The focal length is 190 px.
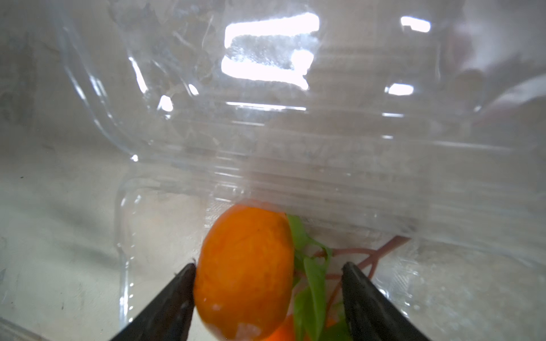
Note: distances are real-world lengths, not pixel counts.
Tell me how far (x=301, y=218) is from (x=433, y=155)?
8.4cm

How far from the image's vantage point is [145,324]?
0.061m

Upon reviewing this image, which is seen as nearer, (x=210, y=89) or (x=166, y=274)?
(x=210, y=89)

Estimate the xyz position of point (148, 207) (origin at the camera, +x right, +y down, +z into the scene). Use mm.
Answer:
(-99, 29, 156)

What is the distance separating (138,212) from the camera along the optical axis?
159 mm

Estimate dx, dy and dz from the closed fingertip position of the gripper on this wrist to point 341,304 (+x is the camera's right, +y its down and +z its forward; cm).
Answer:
(4.2, 2.6, 2.0)

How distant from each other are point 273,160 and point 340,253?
7.1 centimetres

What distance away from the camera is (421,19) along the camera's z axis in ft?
0.346

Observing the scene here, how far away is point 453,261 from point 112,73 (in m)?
0.266

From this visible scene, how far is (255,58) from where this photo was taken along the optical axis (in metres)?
0.126

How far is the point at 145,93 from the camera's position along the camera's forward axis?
14.8 cm

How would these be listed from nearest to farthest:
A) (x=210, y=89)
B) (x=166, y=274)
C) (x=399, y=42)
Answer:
(x=399, y=42), (x=210, y=89), (x=166, y=274)

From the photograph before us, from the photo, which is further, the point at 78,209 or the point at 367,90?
the point at 78,209

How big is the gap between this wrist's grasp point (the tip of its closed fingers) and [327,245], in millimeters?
47

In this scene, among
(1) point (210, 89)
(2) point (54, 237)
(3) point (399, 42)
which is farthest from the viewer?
(2) point (54, 237)

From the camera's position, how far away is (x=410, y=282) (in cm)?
11.6

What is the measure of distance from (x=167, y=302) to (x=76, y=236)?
17.8 cm

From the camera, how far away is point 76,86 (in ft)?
0.532

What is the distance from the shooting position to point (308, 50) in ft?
0.391

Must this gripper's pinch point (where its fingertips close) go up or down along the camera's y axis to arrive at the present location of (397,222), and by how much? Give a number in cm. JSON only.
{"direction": "up", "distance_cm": 2.1}

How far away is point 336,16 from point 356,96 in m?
0.046

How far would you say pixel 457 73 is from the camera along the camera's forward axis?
0.103 metres

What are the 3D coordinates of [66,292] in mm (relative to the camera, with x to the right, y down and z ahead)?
(-199, 113, 186)

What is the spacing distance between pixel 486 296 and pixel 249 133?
0.165 m

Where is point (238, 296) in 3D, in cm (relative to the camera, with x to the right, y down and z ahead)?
(-1.3, 4.7, 7.6)

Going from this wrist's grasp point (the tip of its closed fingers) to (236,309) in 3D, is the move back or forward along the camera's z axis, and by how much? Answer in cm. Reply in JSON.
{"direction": "back", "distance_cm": 2.0}
